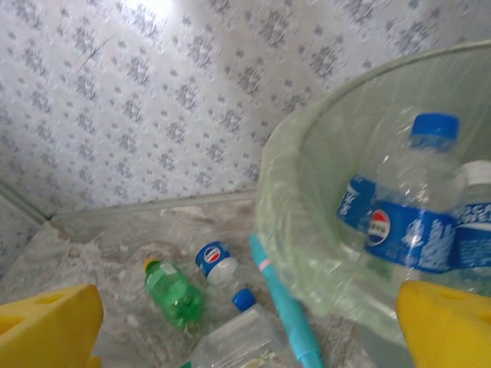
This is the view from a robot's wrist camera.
> What is the remaining forward travel for the fingers to reach the bin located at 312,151?
Looks like 16.7 centimetres.
> Do you know how far the fingertips are from the green bottle located at 179,300?
approx 38.3 centimetres
> To center the teal pen-like tube on the gripper's axis, what sideways and vertical motion is required?
The offset is 7.1 centimetres right and 26.6 centimetres down.
> Which way should I jog the tool to line it up with the bin, left or right?
Right, that's it.
> distance gripper fingertips→the blue-capped bottle located at 422,179?
Approximately 17.6 centimetres.
